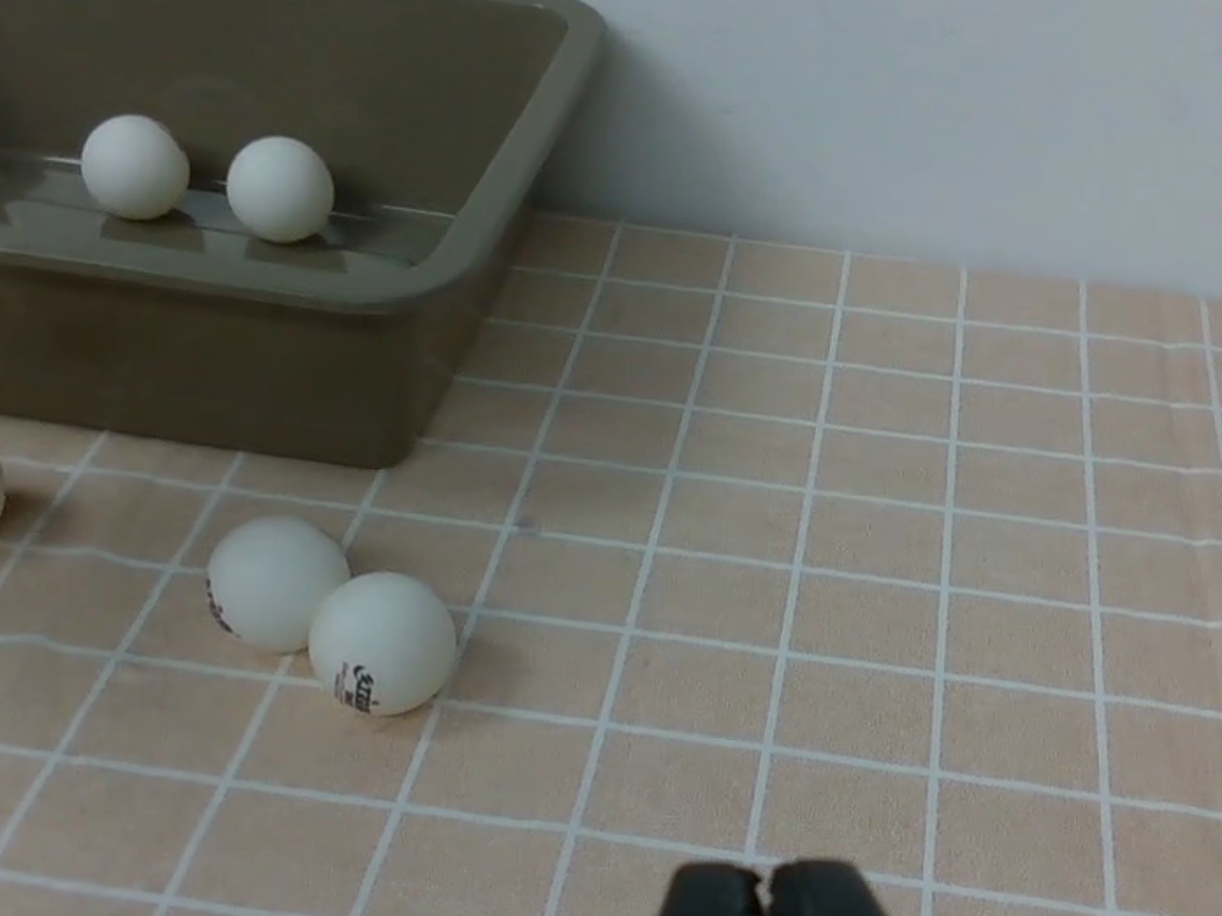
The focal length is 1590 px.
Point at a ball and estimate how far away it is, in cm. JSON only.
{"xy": [385, 640], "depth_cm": 43.6}
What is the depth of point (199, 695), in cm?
46.1
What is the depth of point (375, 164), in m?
0.65
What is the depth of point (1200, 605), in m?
0.51
